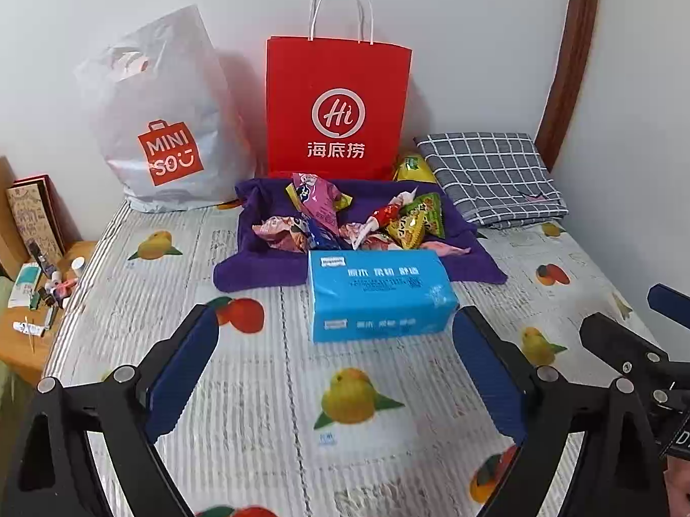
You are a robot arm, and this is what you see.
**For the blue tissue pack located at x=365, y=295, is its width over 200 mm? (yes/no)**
No

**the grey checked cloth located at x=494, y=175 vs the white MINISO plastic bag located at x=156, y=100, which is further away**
The grey checked cloth

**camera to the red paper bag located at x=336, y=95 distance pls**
Roughly 456 mm

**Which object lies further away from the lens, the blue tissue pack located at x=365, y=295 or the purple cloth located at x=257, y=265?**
The purple cloth

